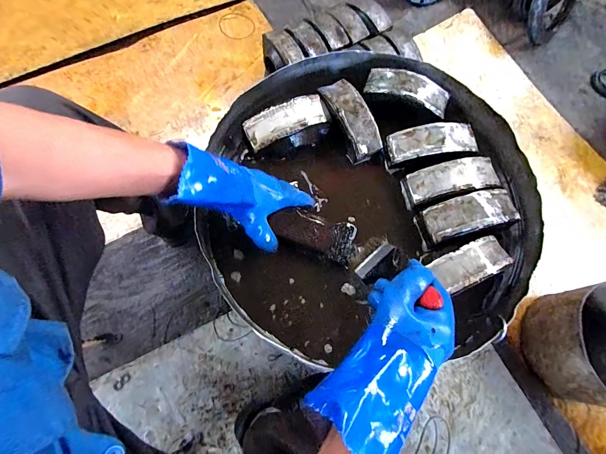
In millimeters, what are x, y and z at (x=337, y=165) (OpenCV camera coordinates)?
(67, -118, 621)

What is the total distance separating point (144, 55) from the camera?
1078 millimetres

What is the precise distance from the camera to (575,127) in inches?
41.90

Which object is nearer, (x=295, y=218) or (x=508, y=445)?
(x=295, y=218)

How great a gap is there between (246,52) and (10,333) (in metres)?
1.109

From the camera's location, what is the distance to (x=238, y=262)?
0.553 meters

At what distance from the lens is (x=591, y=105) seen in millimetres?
1082

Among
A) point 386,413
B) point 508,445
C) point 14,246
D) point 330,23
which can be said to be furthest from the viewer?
point 330,23

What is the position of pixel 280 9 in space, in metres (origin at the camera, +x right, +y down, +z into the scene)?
(-0.084, -0.823, 1.216)

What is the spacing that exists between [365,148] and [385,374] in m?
0.410

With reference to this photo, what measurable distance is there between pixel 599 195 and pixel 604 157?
0.135 m

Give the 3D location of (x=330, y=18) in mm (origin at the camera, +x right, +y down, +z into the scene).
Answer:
(82, -619, 955)

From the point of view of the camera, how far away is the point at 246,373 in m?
0.795

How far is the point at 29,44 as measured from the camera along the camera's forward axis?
1055 millimetres

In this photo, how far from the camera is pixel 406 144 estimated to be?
58.5cm

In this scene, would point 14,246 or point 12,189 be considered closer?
point 12,189

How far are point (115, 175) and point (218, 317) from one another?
54.9 centimetres

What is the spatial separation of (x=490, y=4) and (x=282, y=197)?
48.17 inches

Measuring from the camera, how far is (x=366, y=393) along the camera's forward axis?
0.911 ft

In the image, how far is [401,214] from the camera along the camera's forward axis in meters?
0.579

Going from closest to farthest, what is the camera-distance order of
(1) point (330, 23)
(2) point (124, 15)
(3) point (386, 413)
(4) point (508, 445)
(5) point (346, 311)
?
(3) point (386, 413)
(5) point (346, 311)
(4) point (508, 445)
(1) point (330, 23)
(2) point (124, 15)

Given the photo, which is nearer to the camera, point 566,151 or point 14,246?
point 14,246

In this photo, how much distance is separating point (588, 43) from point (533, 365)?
3.857ft
